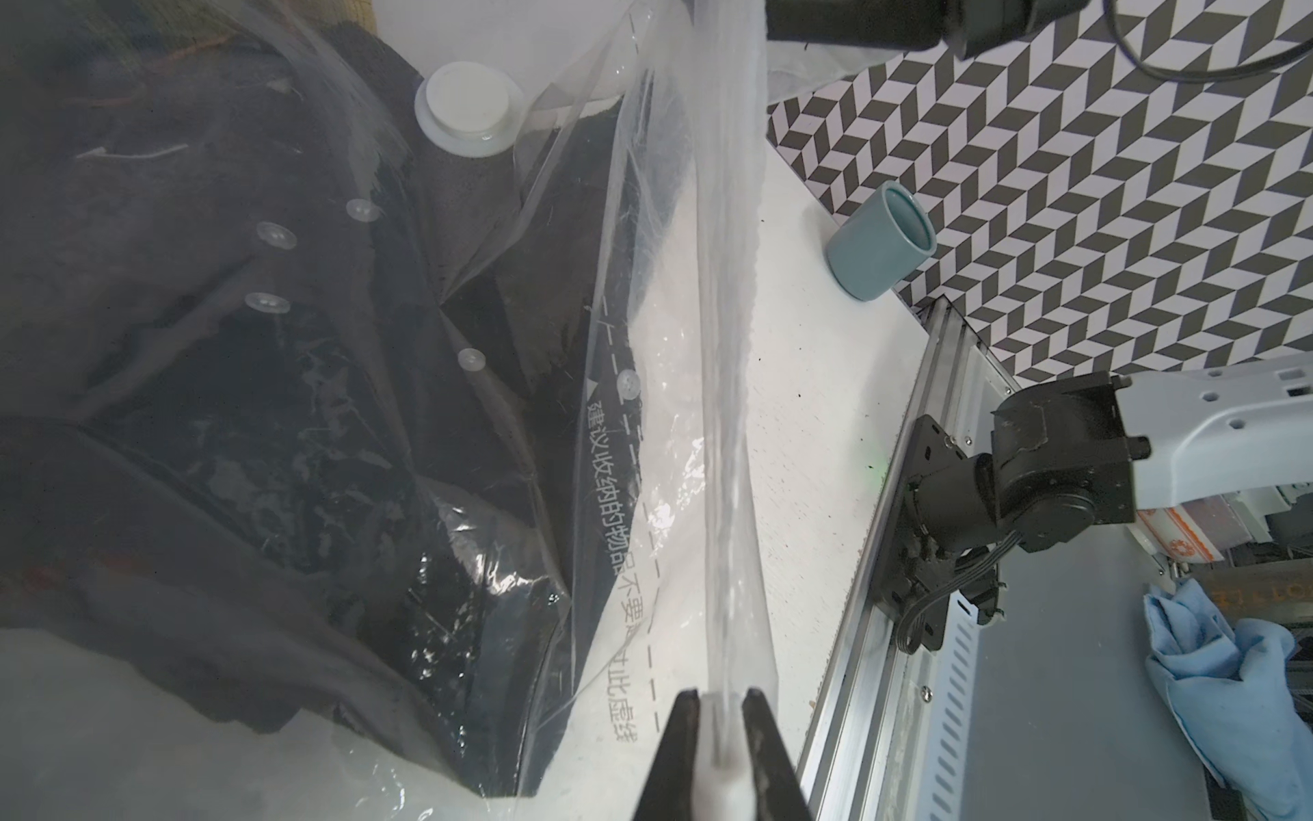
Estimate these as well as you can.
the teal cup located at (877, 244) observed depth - 41 centimetres
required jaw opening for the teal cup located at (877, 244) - 7 centimetres
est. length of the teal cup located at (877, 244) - 10 centimetres
